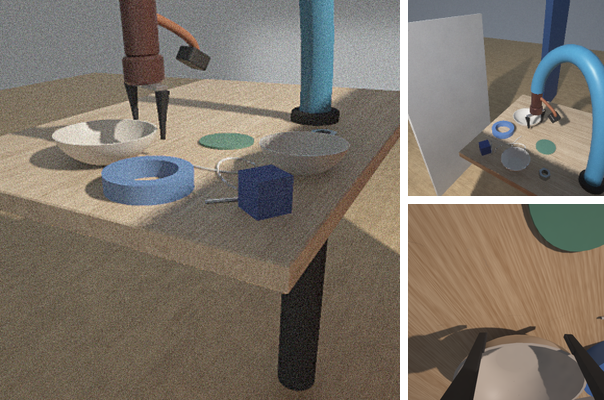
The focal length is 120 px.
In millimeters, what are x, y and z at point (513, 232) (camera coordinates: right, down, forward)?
(6, -57, 102)

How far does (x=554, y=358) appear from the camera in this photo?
16.6 centimetres

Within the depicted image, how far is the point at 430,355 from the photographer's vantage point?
18.2cm

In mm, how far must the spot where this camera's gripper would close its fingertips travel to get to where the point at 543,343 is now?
20

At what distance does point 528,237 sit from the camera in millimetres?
104

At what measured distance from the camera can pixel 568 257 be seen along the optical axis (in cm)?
11.2

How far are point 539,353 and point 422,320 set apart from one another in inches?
6.11

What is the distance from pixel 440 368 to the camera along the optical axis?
0.651ft

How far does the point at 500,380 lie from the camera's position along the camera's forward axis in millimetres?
194

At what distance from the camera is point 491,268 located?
117 millimetres

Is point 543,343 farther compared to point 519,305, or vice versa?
point 519,305

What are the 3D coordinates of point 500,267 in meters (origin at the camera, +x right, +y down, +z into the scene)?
(-0.005, -0.033, 0.117)

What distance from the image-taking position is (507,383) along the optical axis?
0.643ft

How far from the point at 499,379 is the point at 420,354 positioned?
124mm

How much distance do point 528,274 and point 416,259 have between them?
10.5 cm

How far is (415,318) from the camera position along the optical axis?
149 millimetres

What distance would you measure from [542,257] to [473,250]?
0.062m

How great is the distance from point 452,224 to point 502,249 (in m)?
0.044

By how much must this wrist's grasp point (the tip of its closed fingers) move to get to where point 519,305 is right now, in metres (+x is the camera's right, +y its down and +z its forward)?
(-0.005, -0.029, 0.013)

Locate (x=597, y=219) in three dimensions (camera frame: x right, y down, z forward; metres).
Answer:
(0.069, -0.062, 0.094)

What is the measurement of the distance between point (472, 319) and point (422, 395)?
0.226 metres
